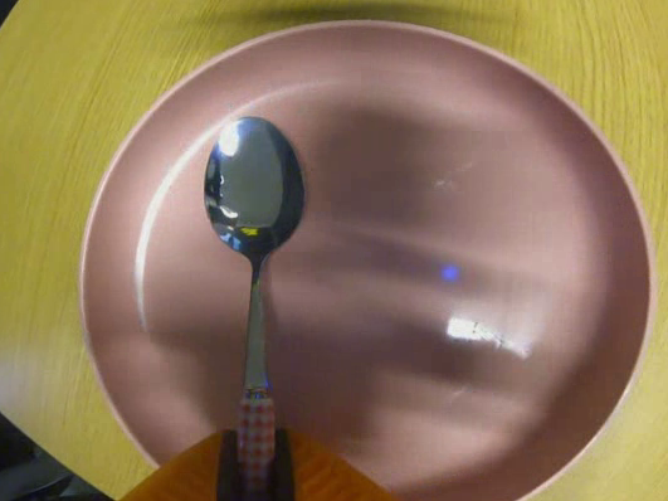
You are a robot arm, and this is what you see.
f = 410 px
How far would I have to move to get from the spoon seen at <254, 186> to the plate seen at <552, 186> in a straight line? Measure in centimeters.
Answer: 11.5 cm
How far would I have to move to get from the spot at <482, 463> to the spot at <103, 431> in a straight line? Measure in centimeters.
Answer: 19.7 cm
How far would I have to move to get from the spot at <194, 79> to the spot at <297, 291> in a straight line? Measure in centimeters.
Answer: 10.8 cm
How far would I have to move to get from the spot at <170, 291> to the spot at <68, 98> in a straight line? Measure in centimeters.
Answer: 17.0 cm
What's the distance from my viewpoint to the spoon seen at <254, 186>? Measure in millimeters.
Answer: 157 mm
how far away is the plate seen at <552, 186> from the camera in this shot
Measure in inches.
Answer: 5.5 in
